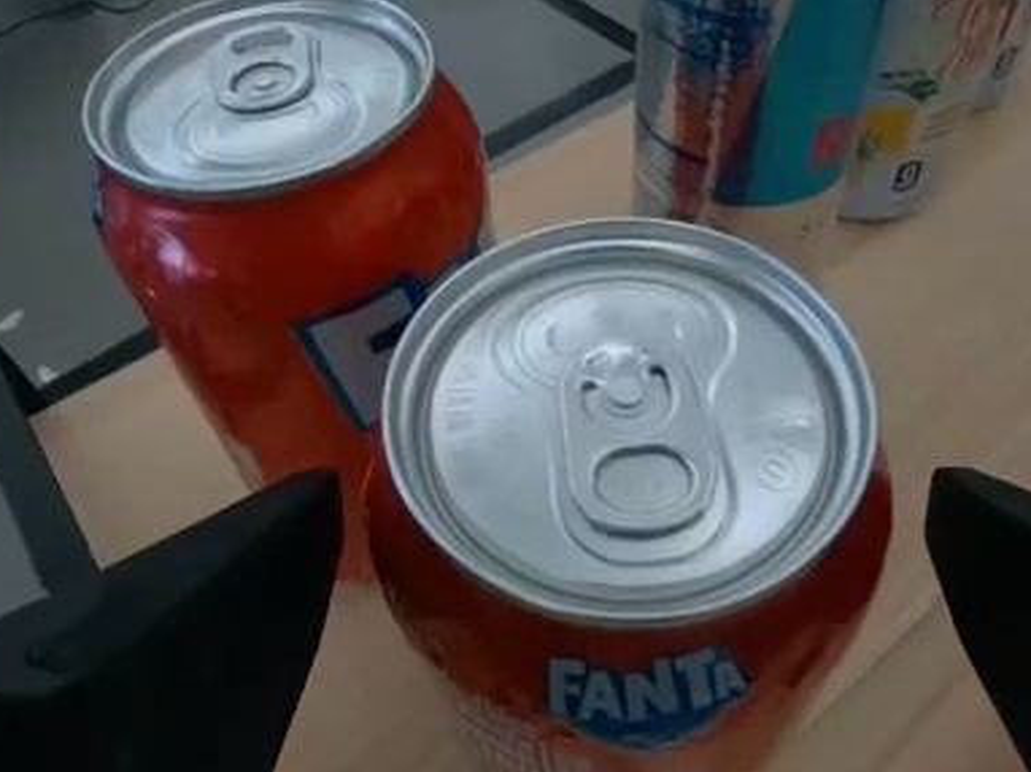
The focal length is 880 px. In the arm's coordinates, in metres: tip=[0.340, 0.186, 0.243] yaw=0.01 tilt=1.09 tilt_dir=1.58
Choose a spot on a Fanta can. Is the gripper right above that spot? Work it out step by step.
Fanta can: at (627, 489)
Spot straight below the gripper: (650, 514)
Offset right in the picture ≈ -0.004 m
Offset up in the picture ≈ -0.010 m (measured parallel to the ground, though from here the point appears above the landing spot)
Picture right, in the arm's axes = (cos(yaw), sin(yaw)) = (cos(0.01), sin(0.01)) = (1.000, 0.010)
Picture up, in the arm's axes = (-sin(yaw), cos(yaw)) = (-0.010, 1.000)
Move = offset right × picture right + offset up × picture up = -0.004 × (1.000, 0.010) + (-0.010) × (-0.010, 1.000) = (-0.004, -0.010) m
New position = tip + move = (0.340, 0.186) + (-0.004, -0.010) = (0.336, 0.176) m
Distance to move = √((-0.004)² + (-0.010)²) = 0.011 m
Lined up (within 0.02 m)? 0.011 < 0.02, so yes
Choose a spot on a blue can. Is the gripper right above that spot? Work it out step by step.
Blue can: at (784, 31)
Spot straight below the gripper: (650, 514)
Offset right in the picture ≈ 0.030 m
Offset up in the picture ≈ 0.094 m
Picture right, in the arm's axes = (cos(yaw), sin(yaw)) = (cos(0.01), sin(0.01)) = (1.000, 0.010)
Picture up, in the arm's axes = (-sin(yaw), cos(yaw)) = (-0.010, 1.000)
Move = offset right × picture right + offset up × picture up = 0.030 × (1.000, 0.010) + 0.094 × (-0.010, 1.000) = (0.029, 0.094) m
New position = tip + move = (0.340, 0.186) + (0.029, 0.094) = (0.369, 0.280) m
Distance to move = √(0.029² + 0.094²) = 0.098 m
Lined up (within 0.02 m)? 0.098 ≥ 0.02, so no
